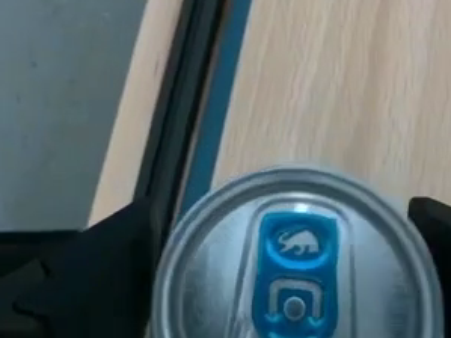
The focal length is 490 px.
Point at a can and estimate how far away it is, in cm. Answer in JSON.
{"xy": [299, 293], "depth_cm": 8.6}
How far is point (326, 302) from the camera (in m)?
0.086
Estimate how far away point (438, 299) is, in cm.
8.6
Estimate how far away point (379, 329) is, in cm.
8.6
